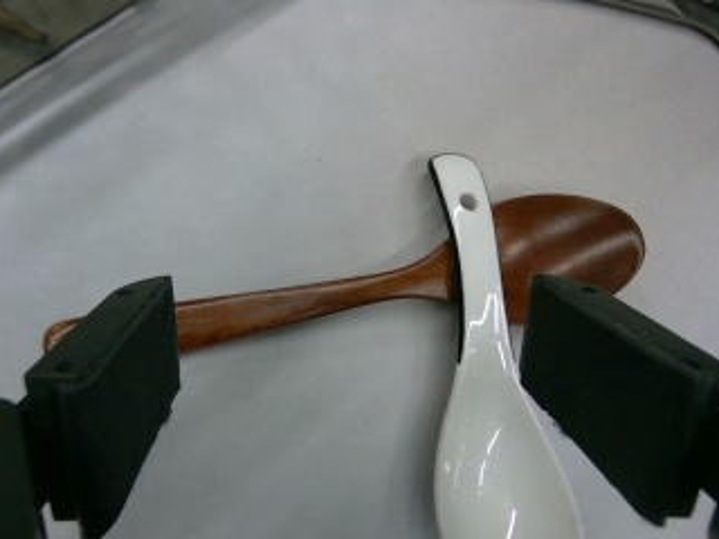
Of the white ceramic spoon at [490, 450] and the spot at [533, 156], the more remote from the camera is the spot at [533, 156].
The estimated depth of the spot at [34, 421] from the camera is 0.060m.
Comparing the spot at [551, 398] and the brown wooden spoon at [308, 295], the more distant object is the brown wooden spoon at [308, 295].
Of the spot at [556, 324] and the spot at [472, 510], the camera is closer to the spot at [556, 324].
The estimated distance from the white ceramic spoon at [490, 450] to the brown wooden spoon at [308, 295] is 0.070m.
A straight line from the spot at [533, 156] to the spot at [556, 324] would be 0.110m long.
